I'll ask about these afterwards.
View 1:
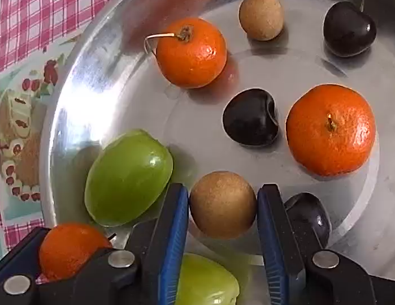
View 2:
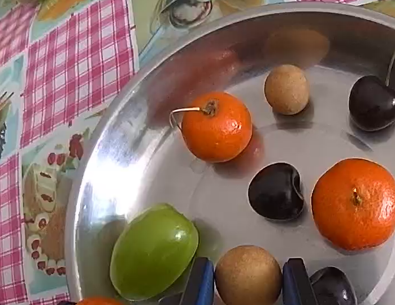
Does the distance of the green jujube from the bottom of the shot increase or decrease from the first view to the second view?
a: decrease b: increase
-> a
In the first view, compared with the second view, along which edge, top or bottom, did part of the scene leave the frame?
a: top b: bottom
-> a
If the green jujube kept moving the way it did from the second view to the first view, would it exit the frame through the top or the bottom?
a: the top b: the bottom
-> a
